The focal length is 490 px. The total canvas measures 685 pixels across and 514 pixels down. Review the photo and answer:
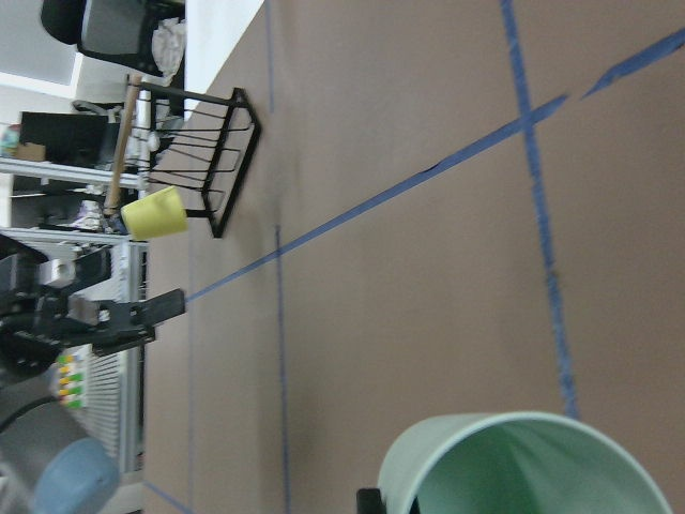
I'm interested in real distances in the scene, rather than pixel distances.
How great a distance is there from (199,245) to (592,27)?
809mm

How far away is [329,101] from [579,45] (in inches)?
12.40

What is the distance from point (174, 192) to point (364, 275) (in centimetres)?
41.7

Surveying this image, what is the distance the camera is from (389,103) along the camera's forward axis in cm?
48.3

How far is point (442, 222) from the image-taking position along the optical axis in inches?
16.24

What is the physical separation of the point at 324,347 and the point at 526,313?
27.4 centimetres

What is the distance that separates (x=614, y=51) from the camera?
29.7cm

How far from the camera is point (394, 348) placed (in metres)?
0.457

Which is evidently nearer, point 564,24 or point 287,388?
point 564,24

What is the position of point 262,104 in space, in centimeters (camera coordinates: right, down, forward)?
(-12.2, -22.7, 74.5)

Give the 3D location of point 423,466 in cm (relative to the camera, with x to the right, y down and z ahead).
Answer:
(2.5, 6.6, 15.5)

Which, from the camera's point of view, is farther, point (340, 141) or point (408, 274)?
point (340, 141)

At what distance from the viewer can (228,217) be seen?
84.4 cm

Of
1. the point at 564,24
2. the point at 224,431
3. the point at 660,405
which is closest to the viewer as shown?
the point at 660,405

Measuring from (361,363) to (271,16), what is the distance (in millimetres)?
535

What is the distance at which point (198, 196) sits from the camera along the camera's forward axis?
99.0cm

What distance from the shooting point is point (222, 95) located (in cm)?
90.8

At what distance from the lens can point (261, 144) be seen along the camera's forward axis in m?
0.741

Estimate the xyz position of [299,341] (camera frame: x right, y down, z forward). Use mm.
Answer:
(-56, 106, 614)

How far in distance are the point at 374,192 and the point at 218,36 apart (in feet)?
2.491

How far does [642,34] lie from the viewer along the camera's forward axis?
0.283 meters

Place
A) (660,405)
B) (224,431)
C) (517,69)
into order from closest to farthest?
1. (660,405)
2. (517,69)
3. (224,431)
